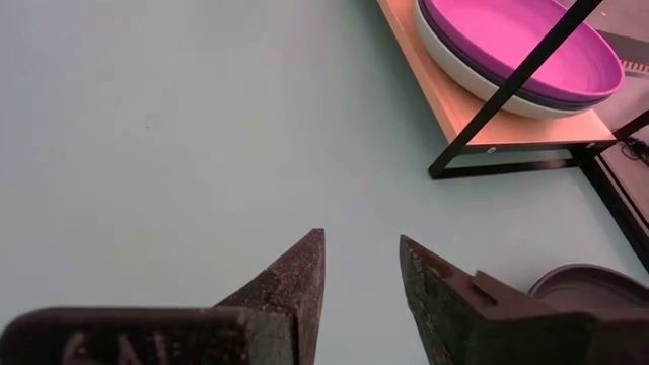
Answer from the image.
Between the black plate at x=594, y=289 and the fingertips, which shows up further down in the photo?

The black plate at x=594, y=289.

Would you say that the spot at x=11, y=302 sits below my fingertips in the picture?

Yes.

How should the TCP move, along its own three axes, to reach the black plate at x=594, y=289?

Right 19.7 cm, then down 10.9 cm, then forward 11.2 cm.

